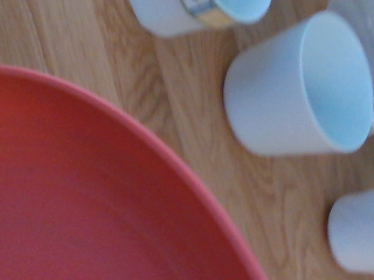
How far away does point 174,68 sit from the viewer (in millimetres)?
541

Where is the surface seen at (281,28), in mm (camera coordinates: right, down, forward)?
(87, -103, 665)

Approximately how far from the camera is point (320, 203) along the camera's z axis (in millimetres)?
661

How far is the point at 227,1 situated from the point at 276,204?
187 millimetres

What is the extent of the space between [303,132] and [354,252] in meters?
0.16

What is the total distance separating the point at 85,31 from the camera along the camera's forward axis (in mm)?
479

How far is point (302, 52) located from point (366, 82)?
0.09 m

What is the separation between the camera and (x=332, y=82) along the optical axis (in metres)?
0.59

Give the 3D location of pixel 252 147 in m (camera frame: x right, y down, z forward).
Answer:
(0.053, 0.006, 0.577)

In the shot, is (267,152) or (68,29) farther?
(267,152)

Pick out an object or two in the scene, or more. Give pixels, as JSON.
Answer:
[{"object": "plate", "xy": [12, 265]}]

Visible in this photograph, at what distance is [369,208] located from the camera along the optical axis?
0.63 meters

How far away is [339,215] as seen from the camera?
655 mm

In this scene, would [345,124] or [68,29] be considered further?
[345,124]

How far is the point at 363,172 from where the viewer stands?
729mm

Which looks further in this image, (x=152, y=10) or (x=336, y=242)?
(x=336, y=242)

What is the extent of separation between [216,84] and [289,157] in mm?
104

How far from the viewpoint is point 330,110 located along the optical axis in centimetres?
59.2
